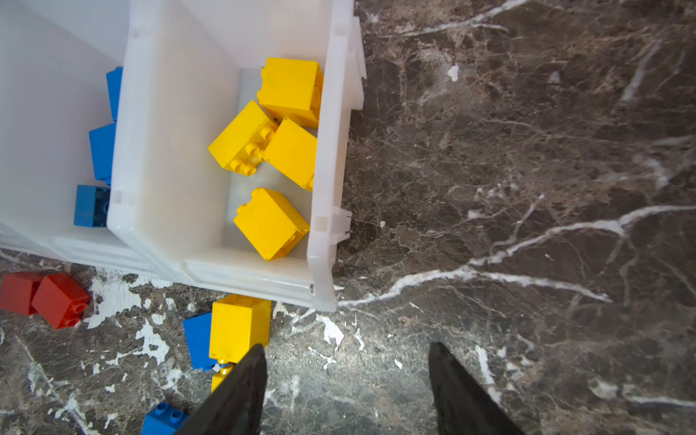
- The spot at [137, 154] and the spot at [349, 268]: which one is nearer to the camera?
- Checking the spot at [137, 154] against the spot at [349, 268], the one with less depth is the spot at [137, 154].
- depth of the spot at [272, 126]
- The spot at [272, 126] appears at a camera distance of 17.9 cm.
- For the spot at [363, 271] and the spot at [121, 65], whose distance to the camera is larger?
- In this photo, of the spot at [363, 271] and the spot at [121, 65], the more distant one is the spot at [121, 65].
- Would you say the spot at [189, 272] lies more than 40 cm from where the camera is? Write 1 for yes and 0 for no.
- 0
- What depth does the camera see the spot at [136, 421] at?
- The camera is separated from the spot at [136, 421] by 22.7 cm.
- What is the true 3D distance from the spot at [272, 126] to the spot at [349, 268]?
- The real-world distance between the spot at [272, 126] and the spot at [349, 268] is approximately 11.6 cm.
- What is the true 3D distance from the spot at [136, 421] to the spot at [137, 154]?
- A straight line from the spot at [136, 421] to the spot at [137, 154] would be 24.3 cm long.
